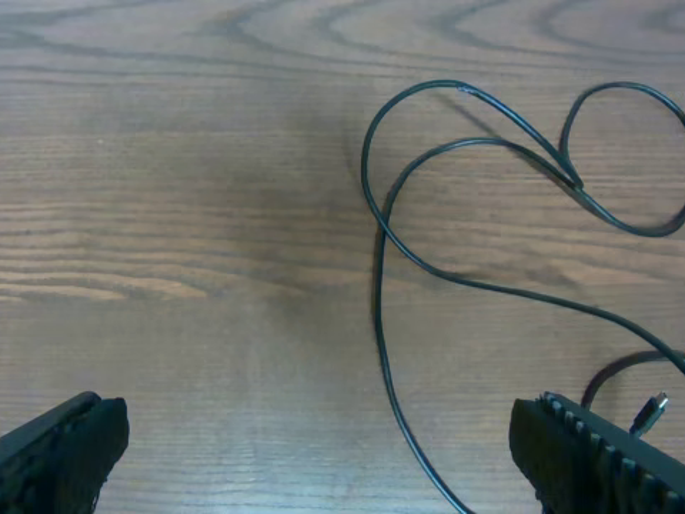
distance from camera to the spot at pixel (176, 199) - 0.364 meters
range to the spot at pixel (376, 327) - 0.338 meters
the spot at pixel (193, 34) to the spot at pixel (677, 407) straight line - 0.488 meters
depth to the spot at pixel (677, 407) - 0.329 meters
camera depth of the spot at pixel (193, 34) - 0.416 meters
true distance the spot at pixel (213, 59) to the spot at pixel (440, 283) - 0.278 meters
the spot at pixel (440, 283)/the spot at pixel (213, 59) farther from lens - The spot at pixel (213, 59)
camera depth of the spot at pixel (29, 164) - 0.369 meters
